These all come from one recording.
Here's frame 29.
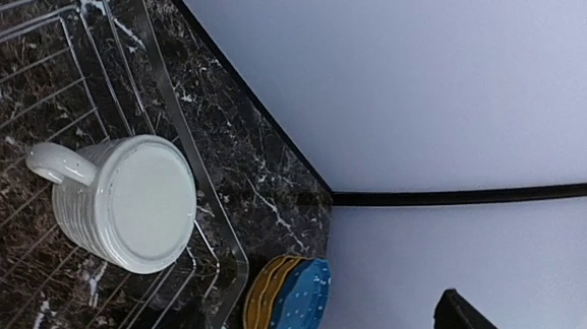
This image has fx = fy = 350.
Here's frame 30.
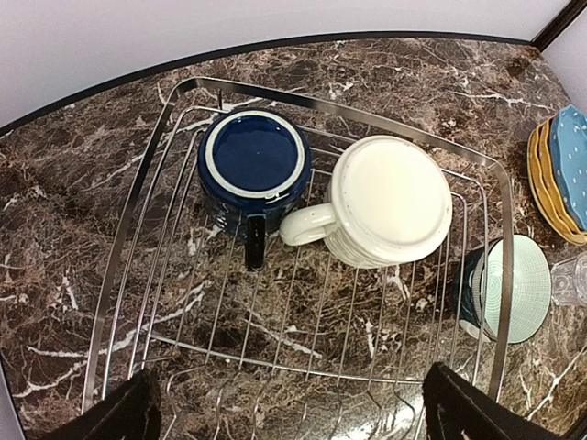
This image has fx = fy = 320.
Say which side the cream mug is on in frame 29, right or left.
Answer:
left
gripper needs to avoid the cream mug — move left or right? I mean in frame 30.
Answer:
left
